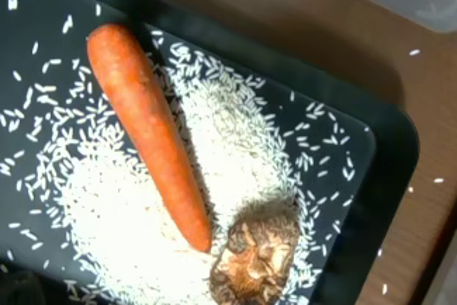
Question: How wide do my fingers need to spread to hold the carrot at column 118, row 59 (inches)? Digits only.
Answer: 1

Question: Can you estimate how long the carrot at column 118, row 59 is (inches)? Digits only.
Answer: 5

